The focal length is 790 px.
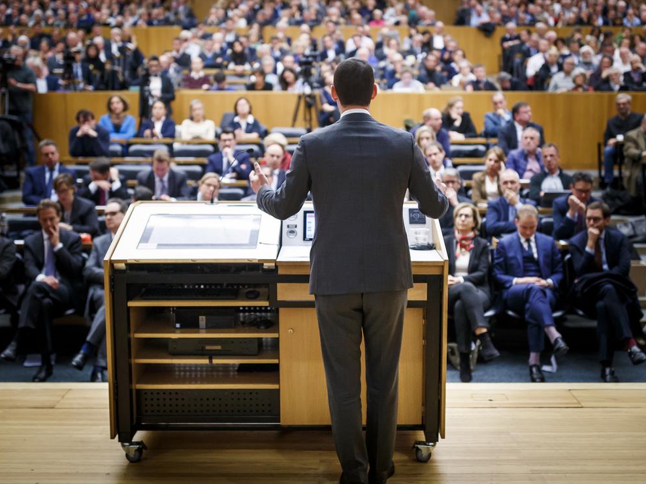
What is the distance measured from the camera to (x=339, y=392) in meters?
2.45

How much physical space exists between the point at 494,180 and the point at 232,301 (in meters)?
3.68

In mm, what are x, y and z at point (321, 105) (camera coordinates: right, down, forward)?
(-21, -1451, 8380)

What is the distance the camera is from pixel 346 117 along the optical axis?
2.42m

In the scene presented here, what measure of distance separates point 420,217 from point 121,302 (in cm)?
113

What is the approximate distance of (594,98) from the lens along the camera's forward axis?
8479mm

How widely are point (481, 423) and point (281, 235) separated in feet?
3.63

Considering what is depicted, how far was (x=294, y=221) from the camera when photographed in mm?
2970

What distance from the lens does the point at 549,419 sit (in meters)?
3.18

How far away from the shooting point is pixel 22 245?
5002 mm

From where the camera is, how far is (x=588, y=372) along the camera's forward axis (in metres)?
4.59

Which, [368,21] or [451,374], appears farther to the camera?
[368,21]

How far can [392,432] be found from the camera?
8.35 ft

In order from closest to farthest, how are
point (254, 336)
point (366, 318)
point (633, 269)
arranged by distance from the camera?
point (366, 318) < point (254, 336) < point (633, 269)

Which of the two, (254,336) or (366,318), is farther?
(254,336)

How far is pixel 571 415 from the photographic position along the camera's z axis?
10.6 feet

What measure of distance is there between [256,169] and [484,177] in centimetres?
375

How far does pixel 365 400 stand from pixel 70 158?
5102 millimetres

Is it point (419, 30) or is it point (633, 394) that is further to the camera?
point (419, 30)

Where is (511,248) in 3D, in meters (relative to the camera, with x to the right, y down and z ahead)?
(1.15, 0.04, 4.79)

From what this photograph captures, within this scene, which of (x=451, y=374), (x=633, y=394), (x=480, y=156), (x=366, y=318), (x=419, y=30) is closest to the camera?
(x=366, y=318)

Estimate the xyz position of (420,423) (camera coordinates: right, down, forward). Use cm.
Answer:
(36, 66, 288)

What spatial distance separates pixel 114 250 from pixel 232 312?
1.60 feet
